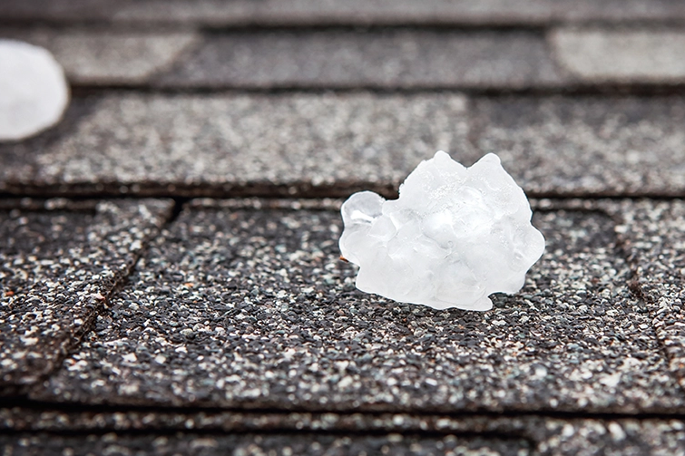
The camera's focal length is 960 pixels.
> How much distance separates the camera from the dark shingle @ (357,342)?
~23.7 centimetres.
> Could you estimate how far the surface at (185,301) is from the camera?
~25.2 centimetres.
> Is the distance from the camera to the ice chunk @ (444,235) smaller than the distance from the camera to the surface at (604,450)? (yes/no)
No.
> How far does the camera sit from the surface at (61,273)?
~26.3 centimetres.
